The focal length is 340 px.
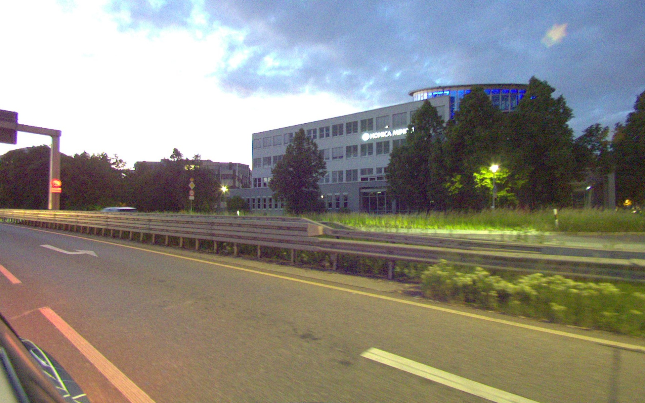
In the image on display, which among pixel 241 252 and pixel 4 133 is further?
pixel 4 133

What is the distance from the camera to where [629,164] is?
107ft

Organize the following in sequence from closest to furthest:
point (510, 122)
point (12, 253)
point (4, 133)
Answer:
point (12, 253) < point (4, 133) < point (510, 122)

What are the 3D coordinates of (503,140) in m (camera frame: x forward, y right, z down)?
(27.49, 15.27, -4.74)

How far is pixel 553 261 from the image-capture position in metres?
4.85

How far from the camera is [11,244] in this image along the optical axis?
43.9ft

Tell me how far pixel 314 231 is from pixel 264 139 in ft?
189

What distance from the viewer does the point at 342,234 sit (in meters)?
7.28

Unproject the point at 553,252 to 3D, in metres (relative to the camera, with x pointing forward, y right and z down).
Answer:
(5.07, 3.56, 0.76)

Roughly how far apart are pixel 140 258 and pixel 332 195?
38605 millimetres

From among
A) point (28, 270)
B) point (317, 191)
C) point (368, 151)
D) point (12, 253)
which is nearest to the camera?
point (28, 270)

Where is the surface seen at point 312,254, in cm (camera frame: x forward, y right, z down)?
(844, -14, 132)

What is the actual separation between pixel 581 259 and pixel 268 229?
6242 mm

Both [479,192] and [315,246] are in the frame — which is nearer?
[315,246]

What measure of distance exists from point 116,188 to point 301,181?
3291cm

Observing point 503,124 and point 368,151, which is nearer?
point 503,124

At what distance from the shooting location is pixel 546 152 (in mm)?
26393

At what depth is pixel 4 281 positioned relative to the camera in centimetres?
671

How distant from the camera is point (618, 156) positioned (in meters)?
34.0

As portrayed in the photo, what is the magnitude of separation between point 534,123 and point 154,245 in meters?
28.7

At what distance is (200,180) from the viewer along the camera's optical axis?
160ft

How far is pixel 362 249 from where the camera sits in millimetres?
6850

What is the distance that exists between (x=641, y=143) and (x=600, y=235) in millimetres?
25616
